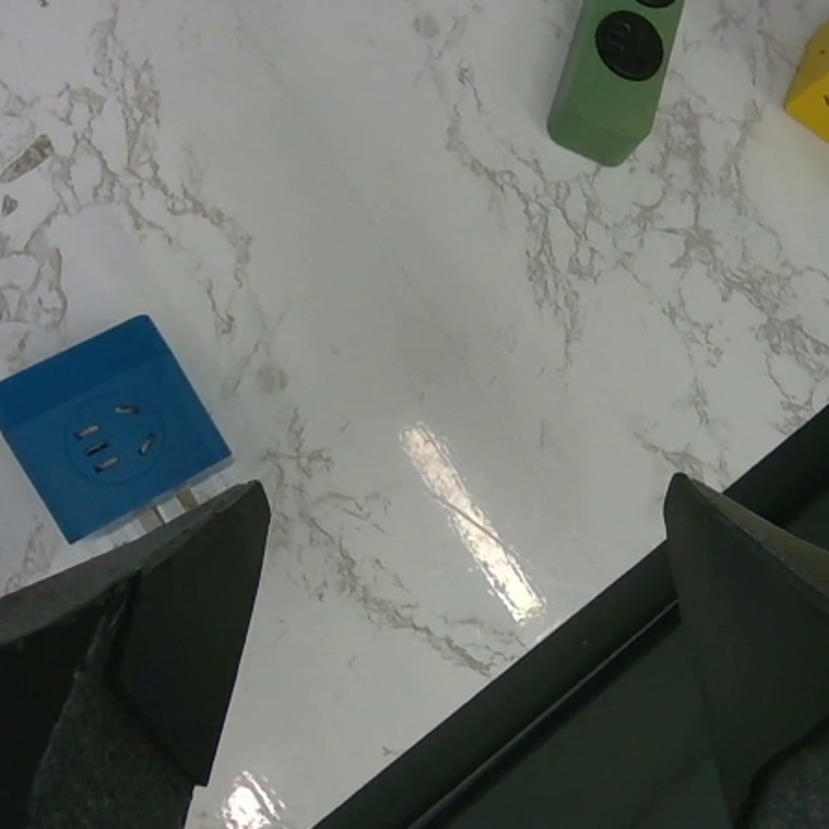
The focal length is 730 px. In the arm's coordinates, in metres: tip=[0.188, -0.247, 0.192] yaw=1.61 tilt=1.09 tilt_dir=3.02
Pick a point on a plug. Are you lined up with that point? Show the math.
Plug: pixel (104, 424)
Going straight down, the gripper lands at: (352, 524)
Error right in the picture ~ -0.091 m
Error up in the picture ~ 0.031 m
Picture right, in the arm's axes = (cos(yaw), sin(yaw)) = (cos(1.61), sin(1.61)) = (-0.039, 0.999)
Picture up, in the arm's axes = (-sin(yaw), cos(yaw)) = (-0.999, -0.039)
Move = error right * picture right + error up * picture up = -0.091 * (-0.039, 0.999) + 0.031 * (-0.999, -0.039) = (-0.027, -0.092) m
New position = tip + move = (0.188, -0.247) + (-0.027, -0.092) = (0.161, -0.339) m
Length of the move = sqrt((-0.027)**2 + (-0.092)**2) = 0.096 m
Lined up (within 0.02 m)? 0.096 >= 0.02, so no
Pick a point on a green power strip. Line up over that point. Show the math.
Green power strip: pixel (628, 26)
Going straight down, the gripper lands at: (352, 524)
Error right in the picture ~ 0.126 m
Error up in the picture ~ 0.243 m
Picture right, in the arm's axes = (cos(yaw), sin(yaw)) = (cos(1.61), sin(1.61)) = (-0.039, 0.999)
Picture up, in the arm's axes = (-sin(yaw), cos(yaw)) = (-0.999, -0.039)
Move = error right * picture right + error up * picture up = 0.126 * (-0.039, 0.999) + 0.243 * (-0.999, -0.039) = (-0.248, 0.116) m
New position = tip + move = (0.188, -0.247) + (-0.248, 0.116) = (-0.060, -0.131) m
Length of the move = sqrt((-0.248)**2 + 0.116**2) = 0.274 m
Lined up already (within 0.02 m)? 0.274 >= 0.02, so no
